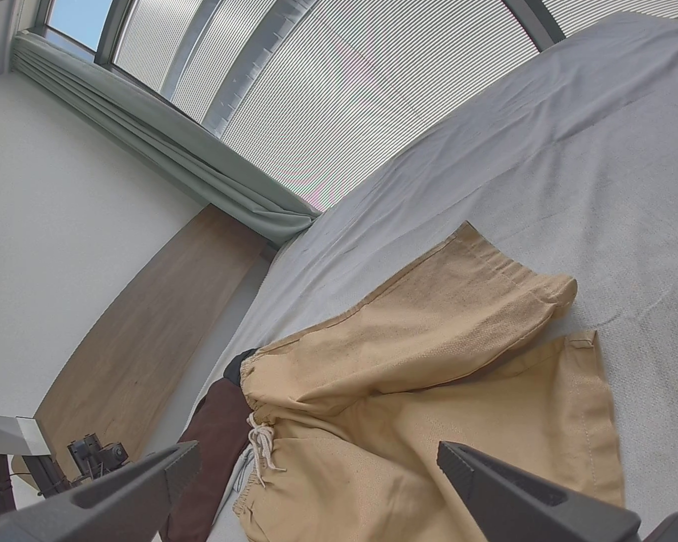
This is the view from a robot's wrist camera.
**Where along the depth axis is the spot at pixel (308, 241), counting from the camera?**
107.3 cm

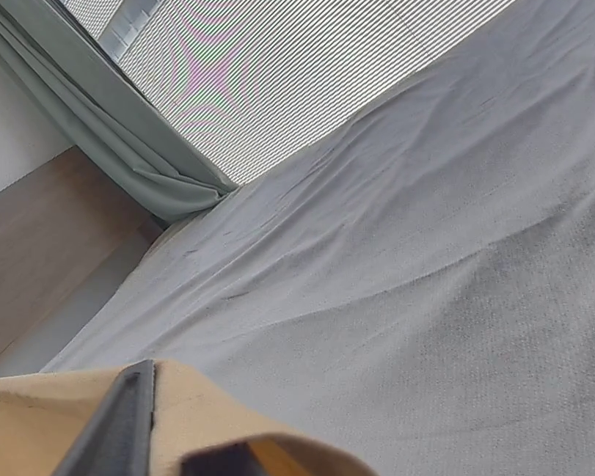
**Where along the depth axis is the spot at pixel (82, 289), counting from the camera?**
102.3 cm

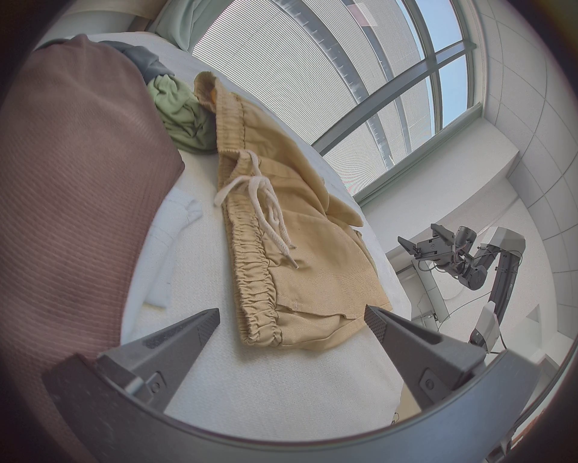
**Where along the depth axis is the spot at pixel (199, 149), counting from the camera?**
14.7 cm

